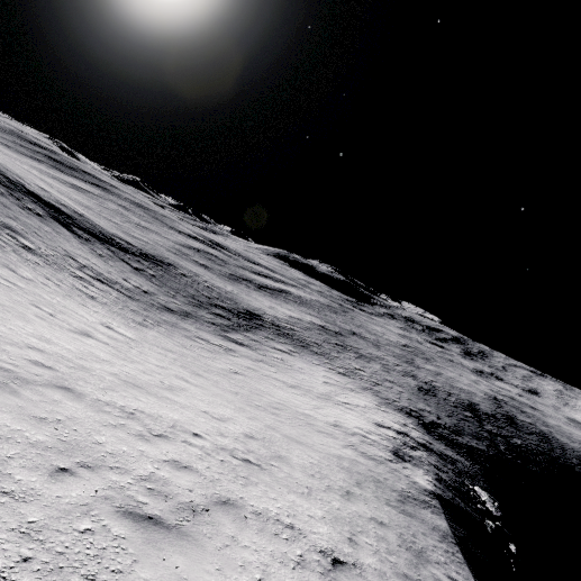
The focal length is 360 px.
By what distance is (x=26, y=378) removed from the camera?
275 inches

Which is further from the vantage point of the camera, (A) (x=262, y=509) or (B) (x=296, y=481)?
(B) (x=296, y=481)

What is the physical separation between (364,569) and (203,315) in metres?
28.4

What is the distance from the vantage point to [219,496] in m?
6.49

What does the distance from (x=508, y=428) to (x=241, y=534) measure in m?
54.0

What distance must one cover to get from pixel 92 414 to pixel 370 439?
15.6 m

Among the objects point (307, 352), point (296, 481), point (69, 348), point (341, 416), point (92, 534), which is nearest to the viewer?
point (92, 534)

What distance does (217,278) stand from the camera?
5601cm

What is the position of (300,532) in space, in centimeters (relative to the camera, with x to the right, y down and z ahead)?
(17, 449, 678)

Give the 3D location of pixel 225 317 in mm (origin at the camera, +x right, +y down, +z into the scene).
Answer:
(-6713, 2777, 36539)

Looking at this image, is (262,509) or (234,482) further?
(234,482)

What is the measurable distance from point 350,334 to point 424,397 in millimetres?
21447

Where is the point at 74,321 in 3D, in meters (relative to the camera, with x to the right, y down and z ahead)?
(-8.45, 1.24, 13.80)

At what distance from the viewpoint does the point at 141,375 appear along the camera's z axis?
1142cm

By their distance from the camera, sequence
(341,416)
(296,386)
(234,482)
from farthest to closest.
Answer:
(296,386) > (341,416) > (234,482)

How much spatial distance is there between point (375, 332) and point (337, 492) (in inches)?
2861

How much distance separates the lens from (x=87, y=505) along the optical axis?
4.50 m

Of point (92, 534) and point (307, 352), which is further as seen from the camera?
point (307, 352)

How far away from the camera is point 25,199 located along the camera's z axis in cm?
3169

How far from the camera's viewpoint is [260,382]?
829 inches

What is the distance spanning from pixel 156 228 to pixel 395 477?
235 ft

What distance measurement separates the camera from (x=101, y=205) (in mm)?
66254

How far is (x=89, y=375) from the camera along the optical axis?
897 centimetres
